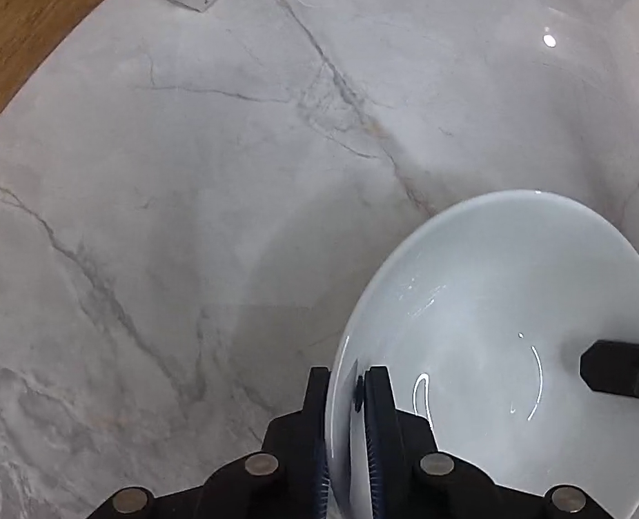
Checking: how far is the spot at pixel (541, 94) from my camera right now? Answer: around 21.0 centimetres
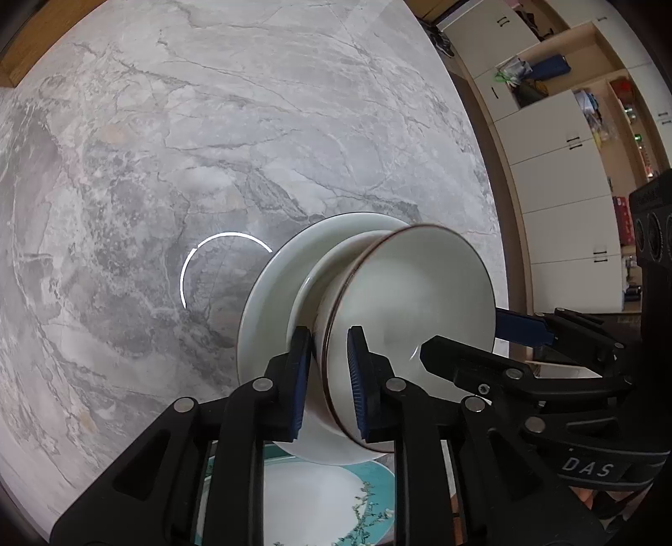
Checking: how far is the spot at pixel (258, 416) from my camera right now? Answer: around 6.7 centimetres
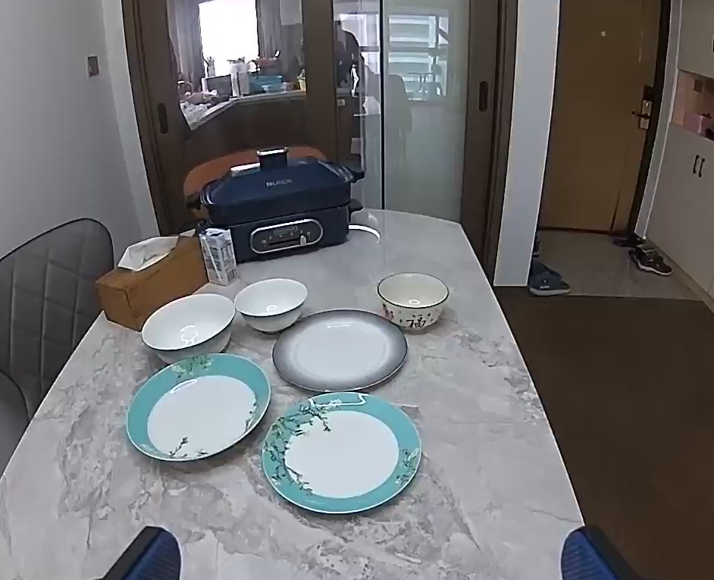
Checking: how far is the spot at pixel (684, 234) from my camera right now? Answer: around 285.9 centimetres
